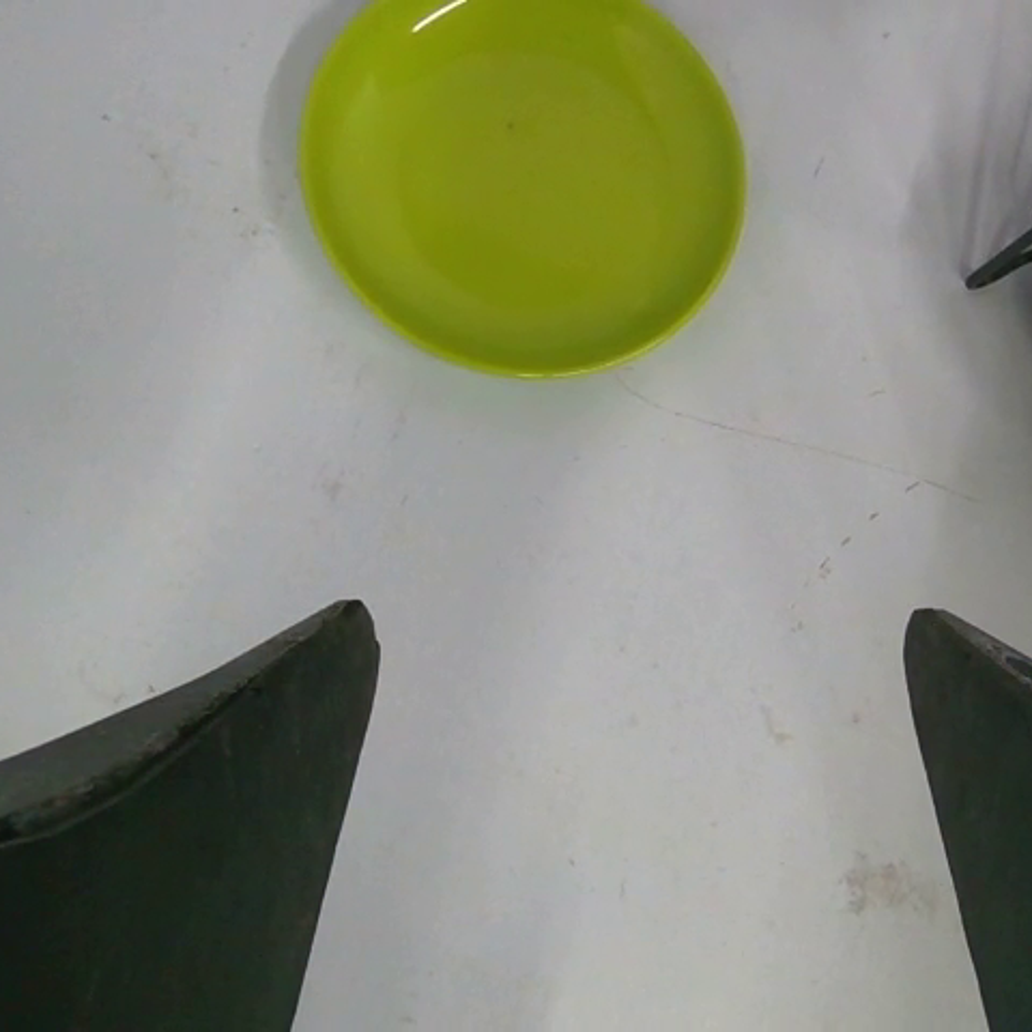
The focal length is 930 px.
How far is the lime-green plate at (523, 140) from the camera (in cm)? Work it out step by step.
Physical span: about 15.0 cm
Edge pixels: (304, 188), (744, 188)
Span in the image = 744 - 304 = 440 px
Depth = focal length * physical span / span in the image = 930 * 15.0 / 440 = 31.7 cm
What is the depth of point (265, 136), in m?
0.315
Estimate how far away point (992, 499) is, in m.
0.350
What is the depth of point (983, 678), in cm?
11.4
